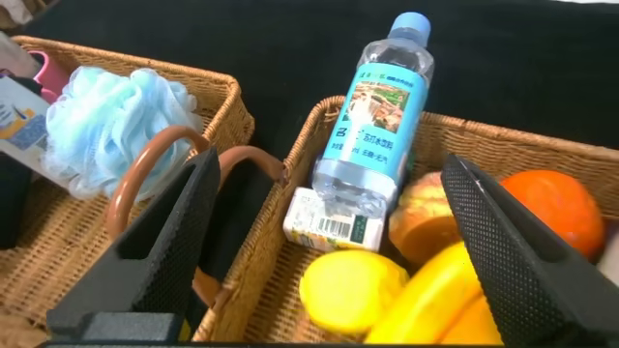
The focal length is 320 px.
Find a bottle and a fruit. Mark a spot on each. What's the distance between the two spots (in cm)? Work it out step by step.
Bottle: pixel (362, 163), depth ≈ 22.6 cm
Fruit: pixel (353, 280), depth ≈ 21.7 cm
Difference across the image ≈ 8.2 cm
Depth difference = 22.6 − 21.7 = 0.9 cm
Total distance = √(difference across the image² + depth difference²) = √(8.2² + 0.9²) = 8.2 cm
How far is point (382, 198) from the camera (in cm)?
23.4
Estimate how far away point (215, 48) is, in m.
0.477
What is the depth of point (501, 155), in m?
0.273
